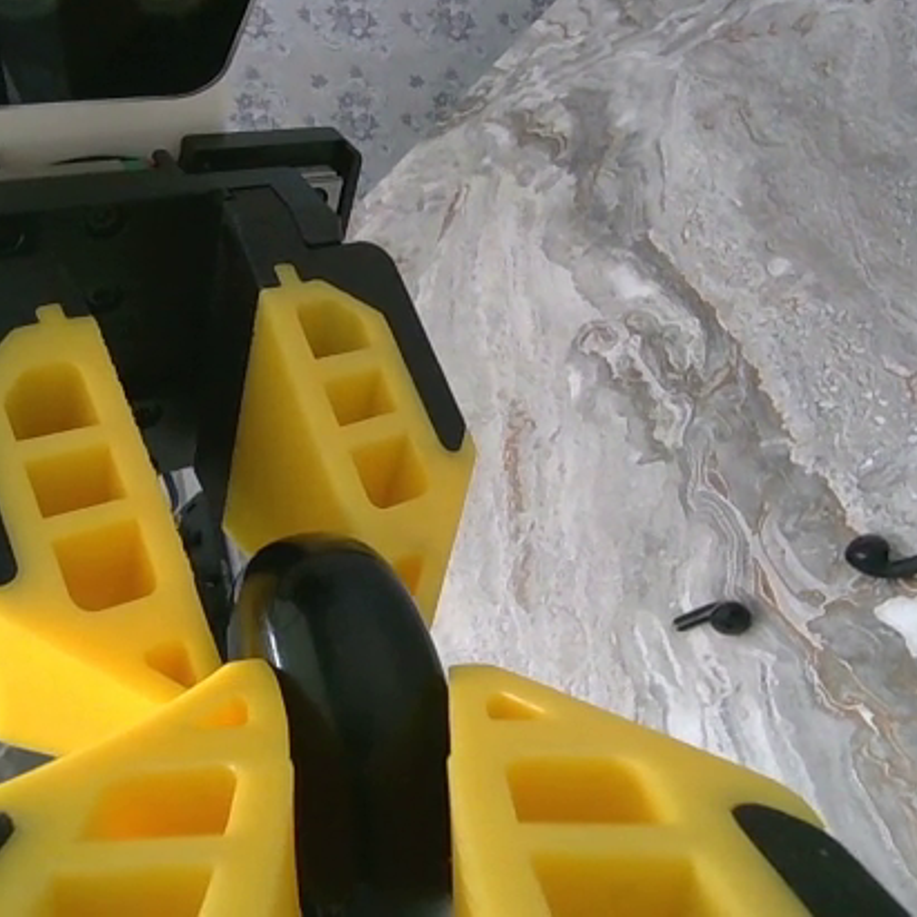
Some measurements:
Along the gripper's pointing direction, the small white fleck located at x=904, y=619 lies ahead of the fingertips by 172 millimeters.
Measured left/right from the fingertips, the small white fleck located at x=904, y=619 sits 193 millimeters to the right.
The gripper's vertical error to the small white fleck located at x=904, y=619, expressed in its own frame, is 139 millimeters down.
